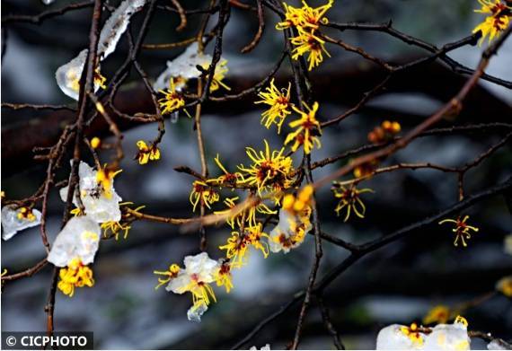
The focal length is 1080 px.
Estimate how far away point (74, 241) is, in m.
0.571
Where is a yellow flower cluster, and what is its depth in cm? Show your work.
Position in the image: (269, 171)
Edges: (245, 149), (290, 186)
Size in the image = √((290 − 245)² + (186 − 149)²) = 58 px
True size ≈ 3.3 cm
Depth = focal length × true size ÷ size in the image = 1080 × 3.3 ÷ 58 = 61.4 cm
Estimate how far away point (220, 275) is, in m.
0.632
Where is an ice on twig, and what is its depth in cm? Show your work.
Position in the image: (95, 196)
Edges: (78, 167), (118, 221)
Size in the image = √((118 − 78)² + (221 − 167)²) = 67 px
True size ≈ 3.7 cm
Depth = focal length × true size ÷ size in the image = 1080 × 3.7 ÷ 67 = 59.6 cm
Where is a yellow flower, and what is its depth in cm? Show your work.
Position in the image: (243, 214)
Edges: (215, 213), (277, 212)
Size in the image = √((277 − 215)² + (213 − 212)²) = 62 px
True size ≈ 3.6 cm
Depth = focal length × true size ÷ size in the image = 1080 × 3.6 ÷ 62 = 62.7 cm
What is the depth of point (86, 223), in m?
0.581
